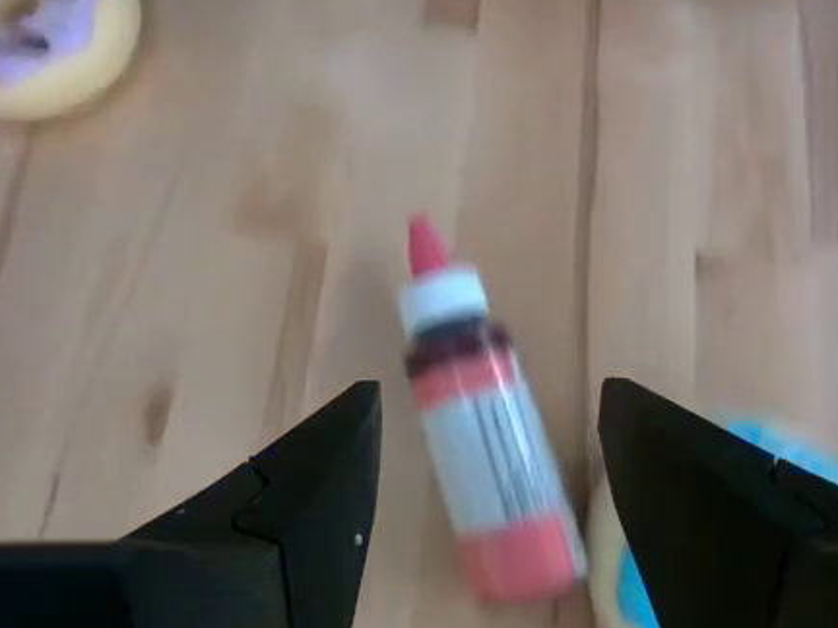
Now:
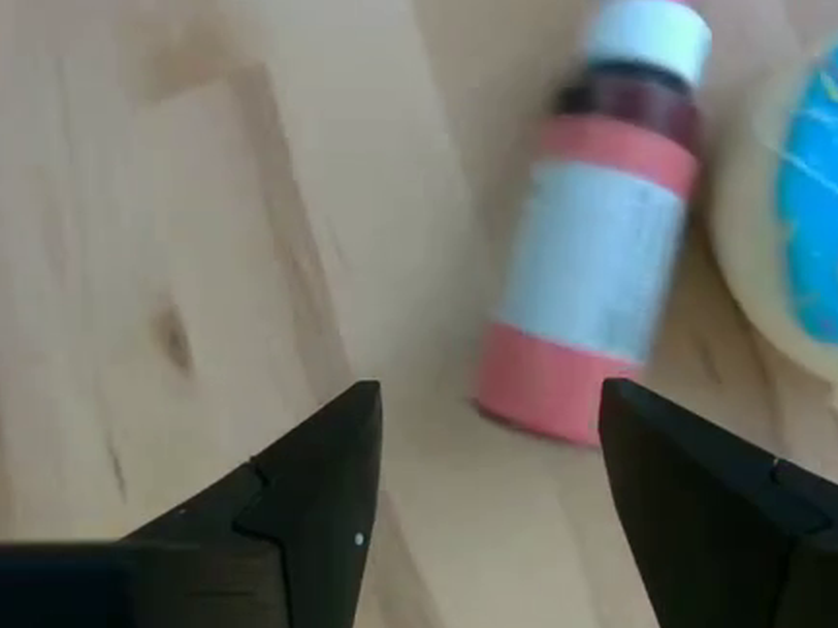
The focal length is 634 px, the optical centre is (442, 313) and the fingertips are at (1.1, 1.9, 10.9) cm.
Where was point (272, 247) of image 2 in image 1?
[270, 377]
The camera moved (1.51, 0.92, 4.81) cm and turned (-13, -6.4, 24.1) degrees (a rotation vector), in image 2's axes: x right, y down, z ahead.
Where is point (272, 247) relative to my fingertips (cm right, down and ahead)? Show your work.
Same point in image 1: (270, 377)
Lens distortion: small
Corrected for the turn = (270, 377) rotated by (13, 6.4, -24.1) degrees = (354, 285)
Disparity in x = 354 - 272 = 82 px
Pixels from centre = 354 - 442 = -88 px
Depth = (focal length · move right - pixels from centre · move ahead) / disparity = (634 · 1.51 - (-88) · 4.81) / 82 = (957.34 - (-423.28)) / 82 = 1380.62 / 82 = 16.8 cm
Right of the camera = (x - centre x) · depth / focal length = (272 - 442) · 16.8 / 634 = -4.5 cm
Down from the camera = (y - centre y) · depth / focal length = (247 - 313) · 16.8 / 634 = -1.7 cm
Offset = (right, down, depth) - fingertips = (-4.5, -1.7, 16.8) - (1.1, 1.9, 10.9) = (-5.6, -3.6, 5.9) cm
Would the fingertips close on that exact spot? no
